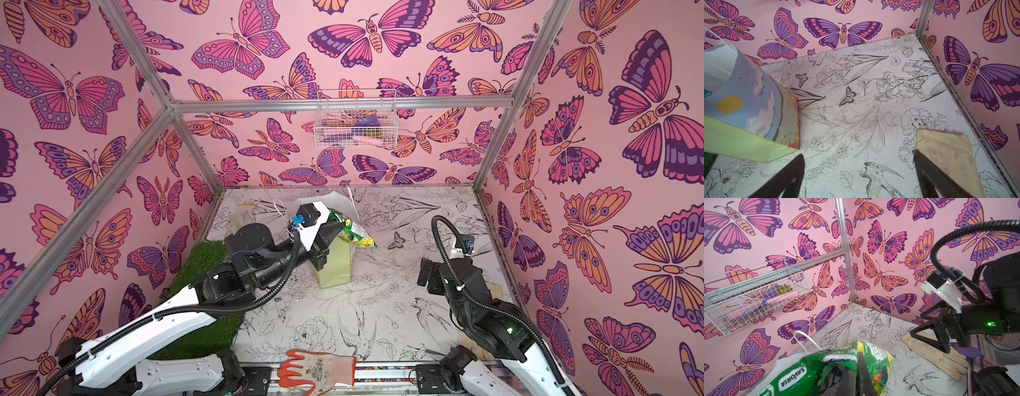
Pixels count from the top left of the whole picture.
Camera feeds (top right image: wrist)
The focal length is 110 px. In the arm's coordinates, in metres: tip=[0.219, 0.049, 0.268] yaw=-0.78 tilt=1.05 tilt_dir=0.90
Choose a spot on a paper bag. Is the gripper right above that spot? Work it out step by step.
Paper bag: at (738, 137)
Going straight down, the gripper lands at: (877, 170)
Gap right in the picture ~ -0.271 m
Gap up in the picture ~ 0.050 m
Picture right, in the arm's axes = (cos(yaw), sin(yaw)) = (cos(-0.78), sin(-0.78)) = (0.711, -0.703)
Picture up, in the arm's axes = (-sin(yaw), cos(yaw)) = (0.703, 0.711)
Move = gap right * picture right + gap up * picture up = -0.271 * (0.711, -0.703) + 0.050 * (0.703, 0.711) = (-0.158, 0.226) m
New position = tip + move = (0.219, 0.049) + (-0.158, 0.226) = (0.061, 0.275) m
Length of the move = sqrt((-0.158)**2 + 0.226**2) = 0.276 m
Lined up (within 0.02 m)? 0.276 >= 0.02, so no
